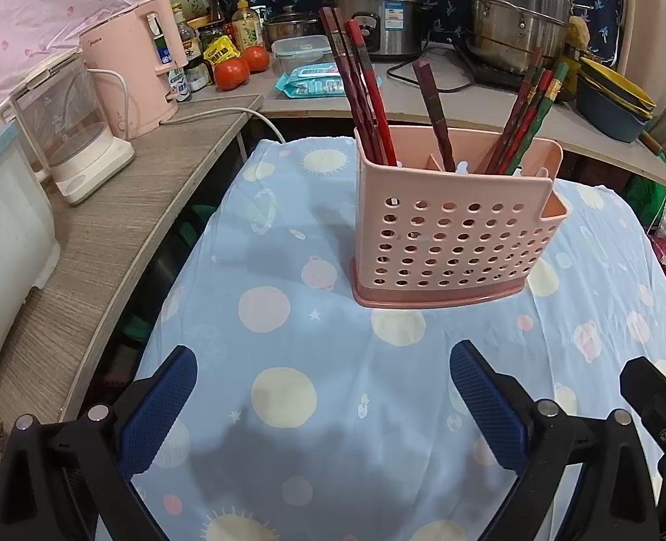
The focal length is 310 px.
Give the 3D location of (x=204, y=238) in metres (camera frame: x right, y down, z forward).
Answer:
(-0.149, -0.036, 0.337)

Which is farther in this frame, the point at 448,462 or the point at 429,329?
the point at 429,329

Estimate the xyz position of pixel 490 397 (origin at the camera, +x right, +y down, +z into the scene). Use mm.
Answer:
(47, 39, 79)

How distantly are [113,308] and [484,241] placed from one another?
0.326m

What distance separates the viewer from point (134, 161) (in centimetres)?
39.1

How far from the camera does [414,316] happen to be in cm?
27.0

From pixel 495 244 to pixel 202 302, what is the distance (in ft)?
0.875

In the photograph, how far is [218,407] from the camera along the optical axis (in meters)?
0.226

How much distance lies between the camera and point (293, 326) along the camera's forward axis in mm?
267

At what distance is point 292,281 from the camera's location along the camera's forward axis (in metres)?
0.294

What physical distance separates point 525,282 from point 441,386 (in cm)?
15.2

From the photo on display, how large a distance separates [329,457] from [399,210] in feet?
0.609

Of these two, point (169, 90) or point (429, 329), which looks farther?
point (169, 90)

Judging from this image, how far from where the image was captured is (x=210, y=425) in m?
0.217

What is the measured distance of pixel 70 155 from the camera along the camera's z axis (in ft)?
1.061

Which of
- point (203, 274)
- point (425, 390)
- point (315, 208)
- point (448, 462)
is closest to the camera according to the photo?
point (448, 462)

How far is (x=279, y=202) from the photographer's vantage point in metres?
0.360

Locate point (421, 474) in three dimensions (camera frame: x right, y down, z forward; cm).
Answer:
(6.8, 15.5, 19.2)

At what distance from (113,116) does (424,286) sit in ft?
1.845

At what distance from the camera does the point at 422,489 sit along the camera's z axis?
0.606 feet

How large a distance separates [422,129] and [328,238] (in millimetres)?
155

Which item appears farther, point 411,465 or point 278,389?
point 278,389

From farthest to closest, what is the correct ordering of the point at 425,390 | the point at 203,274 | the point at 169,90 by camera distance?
the point at 169,90, the point at 203,274, the point at 425,390
